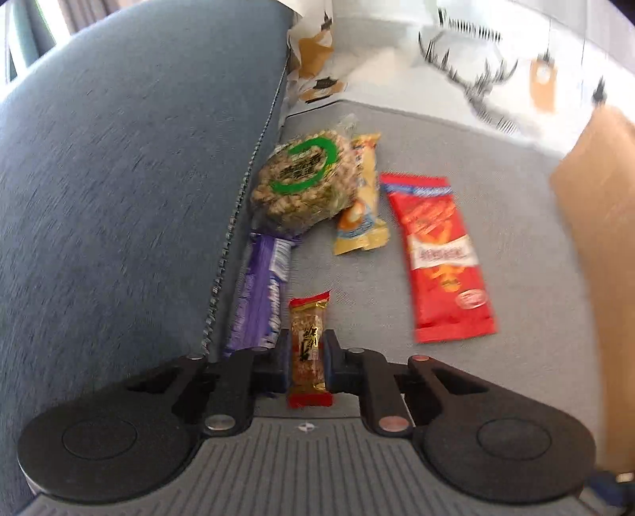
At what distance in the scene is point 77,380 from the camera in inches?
2.42

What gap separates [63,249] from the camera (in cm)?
6.4

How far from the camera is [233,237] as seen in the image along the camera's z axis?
188mm

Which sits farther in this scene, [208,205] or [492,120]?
[492,120]

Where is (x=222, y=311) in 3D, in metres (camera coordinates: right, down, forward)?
(-0.052, 0.028, 0.173)

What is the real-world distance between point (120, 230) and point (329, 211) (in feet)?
0.450

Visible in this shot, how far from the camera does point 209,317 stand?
0.501 ft

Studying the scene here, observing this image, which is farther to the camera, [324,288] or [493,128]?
[493,128]

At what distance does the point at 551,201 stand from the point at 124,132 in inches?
14.61

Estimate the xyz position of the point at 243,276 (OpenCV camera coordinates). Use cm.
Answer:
(-4.5, 0.7, 20.1)

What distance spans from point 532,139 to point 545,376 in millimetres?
308

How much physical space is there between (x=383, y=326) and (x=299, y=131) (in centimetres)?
21.4

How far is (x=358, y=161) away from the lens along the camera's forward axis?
0.733ft

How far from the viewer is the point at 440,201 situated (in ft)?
0.741

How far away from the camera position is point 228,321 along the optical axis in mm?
181

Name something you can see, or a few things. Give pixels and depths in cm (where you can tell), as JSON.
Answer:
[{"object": "yellow packet", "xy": [363, 199], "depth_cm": 20.6}, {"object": "long red packet", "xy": [441, 254], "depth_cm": 20.0}, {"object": "green ring", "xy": [306, 183]}, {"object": "purple wrapper", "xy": [260, 294], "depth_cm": 17.7}, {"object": "blue sofa armrest", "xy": [119, 179], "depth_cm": 8.4}]

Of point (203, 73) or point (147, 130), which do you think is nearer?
point (147, 130)

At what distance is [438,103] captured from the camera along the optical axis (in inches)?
12.10
